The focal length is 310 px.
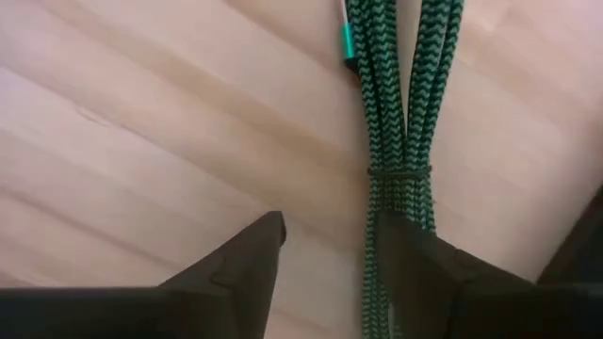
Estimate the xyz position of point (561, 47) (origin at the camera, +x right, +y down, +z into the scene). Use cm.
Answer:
(7.6, -3.6, 8.7)

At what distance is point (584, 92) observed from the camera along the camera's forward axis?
0.298ft

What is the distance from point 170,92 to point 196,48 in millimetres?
14

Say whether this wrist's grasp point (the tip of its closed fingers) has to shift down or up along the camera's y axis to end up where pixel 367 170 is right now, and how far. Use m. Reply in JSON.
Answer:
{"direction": "up", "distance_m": 0.019}

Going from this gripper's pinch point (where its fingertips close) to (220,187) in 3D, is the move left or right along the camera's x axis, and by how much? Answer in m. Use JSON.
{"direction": "left", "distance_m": 0.034}

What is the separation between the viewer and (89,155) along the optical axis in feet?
0.28

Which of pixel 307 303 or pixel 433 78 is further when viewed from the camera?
pixel 307 303

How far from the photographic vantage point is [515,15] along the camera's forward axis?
8.4 centimetres

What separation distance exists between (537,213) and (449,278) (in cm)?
5.9

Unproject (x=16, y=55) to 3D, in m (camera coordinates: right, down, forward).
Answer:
(-0.072, -0.030, 0.078)

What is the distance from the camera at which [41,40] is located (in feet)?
0.25

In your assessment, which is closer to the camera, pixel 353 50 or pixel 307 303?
pixel 353 50

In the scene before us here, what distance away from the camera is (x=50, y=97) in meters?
0.08

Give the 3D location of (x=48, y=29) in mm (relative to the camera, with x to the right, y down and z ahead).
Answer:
(-64, -36, 77)

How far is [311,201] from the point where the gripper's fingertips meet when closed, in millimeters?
21

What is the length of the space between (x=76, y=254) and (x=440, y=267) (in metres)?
0.10

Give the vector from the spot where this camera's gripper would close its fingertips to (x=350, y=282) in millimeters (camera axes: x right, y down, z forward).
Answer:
(6, 18, -10)

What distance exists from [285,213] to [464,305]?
0.167ft

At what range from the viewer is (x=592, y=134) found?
9.4cm

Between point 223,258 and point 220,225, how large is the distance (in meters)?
0.02

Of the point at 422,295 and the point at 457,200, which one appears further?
the point at 457,200

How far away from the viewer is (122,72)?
80mm

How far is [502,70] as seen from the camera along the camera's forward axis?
3.44 inches

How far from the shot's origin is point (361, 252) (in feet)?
0.32

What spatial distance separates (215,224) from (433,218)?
0.07 meters
